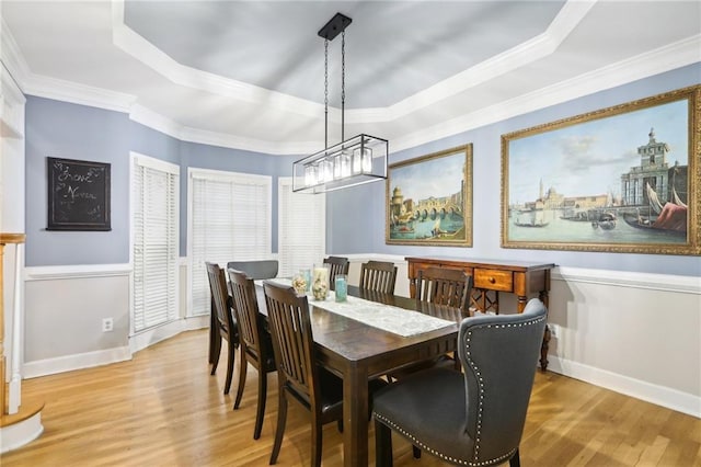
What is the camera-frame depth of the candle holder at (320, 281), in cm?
268.2
